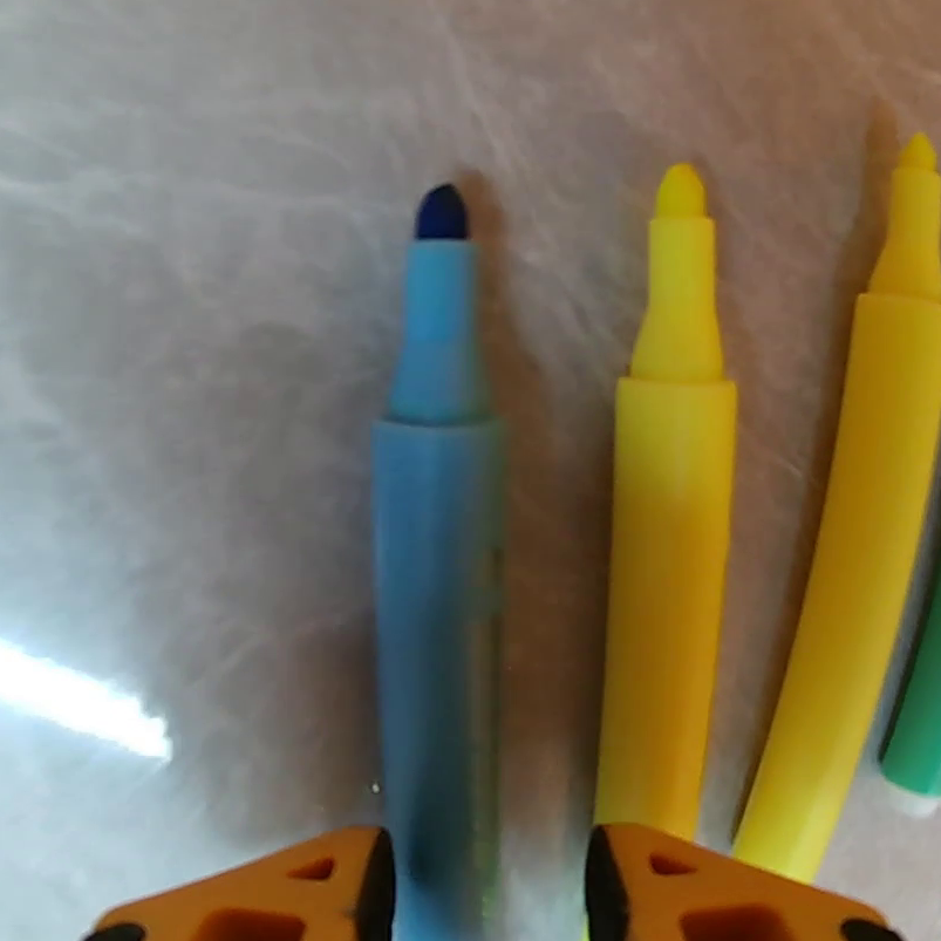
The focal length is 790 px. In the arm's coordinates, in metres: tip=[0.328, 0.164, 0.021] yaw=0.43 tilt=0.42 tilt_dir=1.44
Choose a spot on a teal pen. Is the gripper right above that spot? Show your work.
Teal pen: pixel (441, 447)
Where the gripper would land: (489, 834)
Error right in the image ≈ -0.005 m
Error up in the image ≈ 0.049 m
Image right, in the arm's axes = (cos(yaw), sin(yaw)) = (cos(0.43), sin(0.43)) = (0.909, 0.417)
Image up, in the arm's axes = (-sin(yaw), cos(yaw)) = (-0.417, 0.909)
Move = error right × image right + error up × image up = -0.005 × (0.909, 0.417) + 0.049 × (-0.417, 0.909) = (-0.025, 0.042) m
Target = tip + move = (0.328, 0.164) + (-0.025, 0.042) = (0.303, 0.206) m
Distance to move = √((-0.025)² + 0.042²) = 0.049 m
Lined up (within 0.02 m)? 0.049 ≥ 0.02, so no
